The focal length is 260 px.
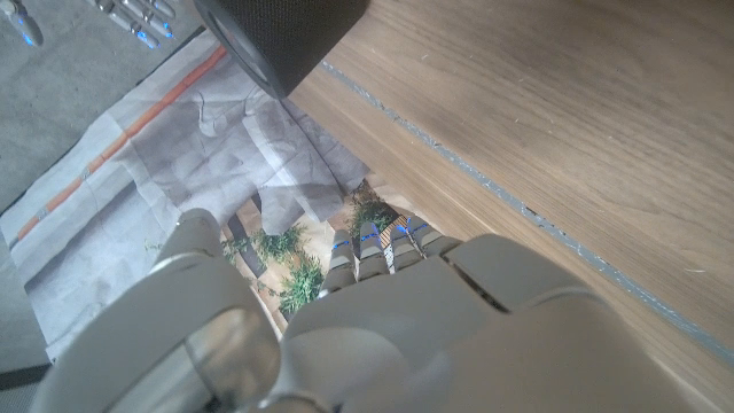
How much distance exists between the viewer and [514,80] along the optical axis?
0.161 meters

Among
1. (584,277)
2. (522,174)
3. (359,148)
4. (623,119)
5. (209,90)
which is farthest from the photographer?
(209,90)

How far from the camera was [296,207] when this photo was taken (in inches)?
23.03

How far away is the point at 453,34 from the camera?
0.169 meters

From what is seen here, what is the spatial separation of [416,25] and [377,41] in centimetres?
5.4

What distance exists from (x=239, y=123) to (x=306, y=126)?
19.7 cm

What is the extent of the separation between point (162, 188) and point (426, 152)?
0.703 meters

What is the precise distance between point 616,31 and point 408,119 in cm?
19.4

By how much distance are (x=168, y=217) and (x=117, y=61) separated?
45.5 centimetres

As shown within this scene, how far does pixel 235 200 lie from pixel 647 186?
2.299 ft

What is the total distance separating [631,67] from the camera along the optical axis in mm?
114

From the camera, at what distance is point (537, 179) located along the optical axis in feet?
0.690

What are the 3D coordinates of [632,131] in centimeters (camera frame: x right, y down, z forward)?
(14.0, -3.8, 13.3)

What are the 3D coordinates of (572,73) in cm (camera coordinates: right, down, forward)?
(11.0, -6.6, 13.3)

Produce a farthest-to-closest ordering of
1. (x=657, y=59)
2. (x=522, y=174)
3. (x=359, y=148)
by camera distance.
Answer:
(x=359, y=148)
(x=522, y=174)
(x=657, y=59)

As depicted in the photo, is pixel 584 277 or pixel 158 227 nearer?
pixel 584 277

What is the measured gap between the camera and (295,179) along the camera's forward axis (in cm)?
63.7

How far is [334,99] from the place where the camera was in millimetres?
422

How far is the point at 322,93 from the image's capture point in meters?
0.449

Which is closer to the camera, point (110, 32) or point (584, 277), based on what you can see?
point (584, 277)

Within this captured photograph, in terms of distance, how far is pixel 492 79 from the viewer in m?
0.172

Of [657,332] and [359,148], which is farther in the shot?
[359,148]

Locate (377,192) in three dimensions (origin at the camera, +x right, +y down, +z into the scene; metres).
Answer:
(0.036, -0.041, 0.561)
